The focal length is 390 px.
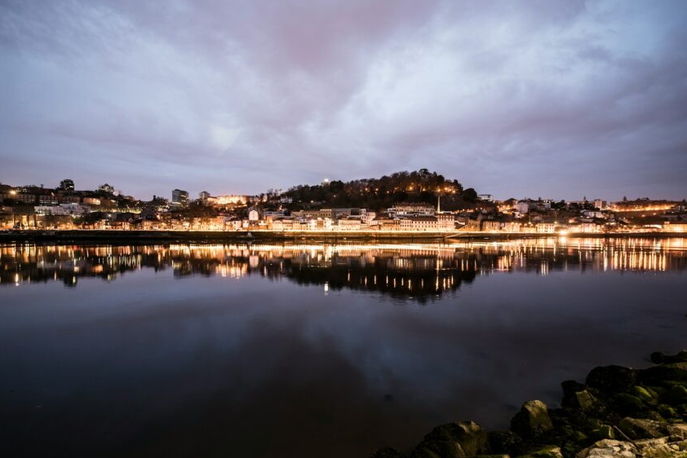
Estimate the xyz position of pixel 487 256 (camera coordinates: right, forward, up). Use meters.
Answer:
(15.15, 41.11, -2.98)

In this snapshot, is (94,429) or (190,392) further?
(190,392)

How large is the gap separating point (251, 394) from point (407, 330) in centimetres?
606

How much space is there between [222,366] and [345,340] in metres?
3.56

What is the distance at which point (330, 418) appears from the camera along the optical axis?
6579 mm

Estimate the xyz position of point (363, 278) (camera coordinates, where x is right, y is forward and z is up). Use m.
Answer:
(1.24, 23.93, -3.09)

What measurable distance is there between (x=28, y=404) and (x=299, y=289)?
1349cm

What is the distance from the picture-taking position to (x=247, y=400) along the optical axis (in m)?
7.31

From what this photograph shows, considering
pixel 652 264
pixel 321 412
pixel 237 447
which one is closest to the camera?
pixel 237 447

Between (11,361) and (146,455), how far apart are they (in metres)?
6.41

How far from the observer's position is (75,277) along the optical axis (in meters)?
23.8

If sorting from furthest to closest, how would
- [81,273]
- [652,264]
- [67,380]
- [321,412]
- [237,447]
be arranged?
1. [652,264]
2. [81,273]
3. [67,380]
4. [321,412]
5. [237,447]

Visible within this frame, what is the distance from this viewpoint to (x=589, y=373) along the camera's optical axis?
26.4 feet

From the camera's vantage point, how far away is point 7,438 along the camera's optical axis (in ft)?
19.6

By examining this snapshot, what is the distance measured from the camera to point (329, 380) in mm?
8238

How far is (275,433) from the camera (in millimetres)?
6096

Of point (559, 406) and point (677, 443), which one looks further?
point (559, 406)

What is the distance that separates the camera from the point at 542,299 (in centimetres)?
1769

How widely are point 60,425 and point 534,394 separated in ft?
27.9

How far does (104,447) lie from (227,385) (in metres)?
2.52

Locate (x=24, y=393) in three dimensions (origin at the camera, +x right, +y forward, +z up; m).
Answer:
(-6.23, 7.56, -3.24)

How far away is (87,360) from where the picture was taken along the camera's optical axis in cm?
945
